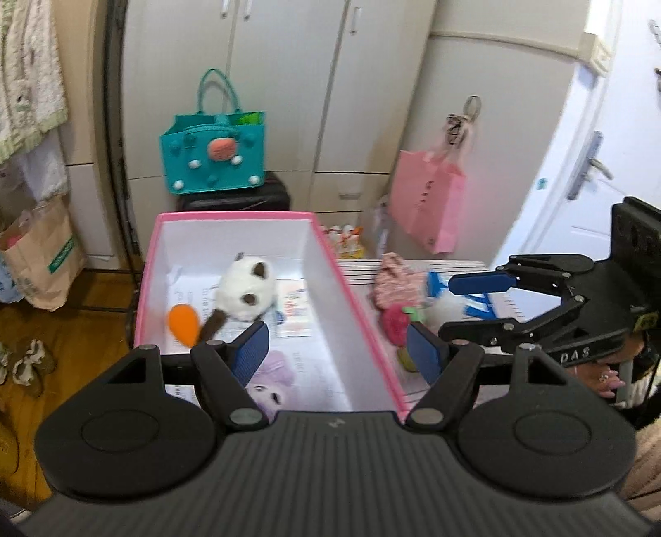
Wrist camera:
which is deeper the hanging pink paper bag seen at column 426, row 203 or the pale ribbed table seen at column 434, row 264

the hanging pink paper bag

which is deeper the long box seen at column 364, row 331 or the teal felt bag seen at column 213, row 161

the teal felt bag

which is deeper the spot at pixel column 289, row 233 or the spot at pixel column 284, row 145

the spot at pixel column 284, row 145

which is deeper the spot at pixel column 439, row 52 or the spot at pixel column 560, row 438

the spot at pixel column 439, row 52

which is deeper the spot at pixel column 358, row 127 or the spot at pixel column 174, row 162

the spot at pixel column 358, row 127

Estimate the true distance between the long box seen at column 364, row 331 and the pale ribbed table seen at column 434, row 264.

about 34.3 centimetres

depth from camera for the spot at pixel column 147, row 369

about 7.2 centimetres

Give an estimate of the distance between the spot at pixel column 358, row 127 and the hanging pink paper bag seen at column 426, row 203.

about 40.1 centimetres

